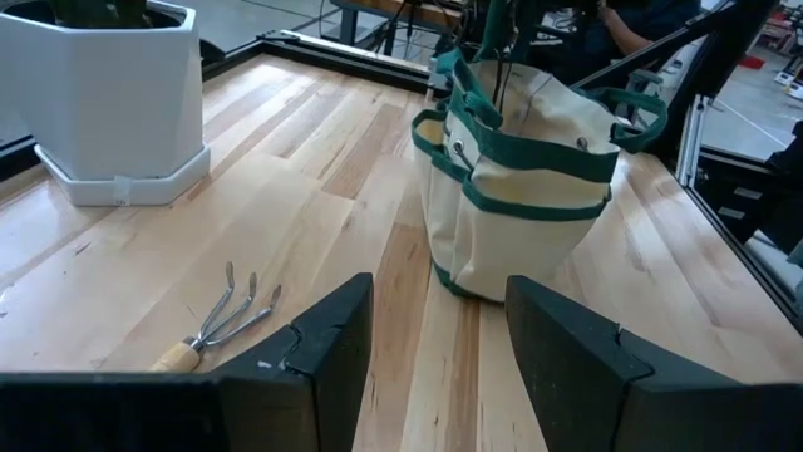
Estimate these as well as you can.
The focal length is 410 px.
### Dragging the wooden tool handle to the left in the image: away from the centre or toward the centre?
away from the centre

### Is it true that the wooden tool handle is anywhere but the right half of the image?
yes

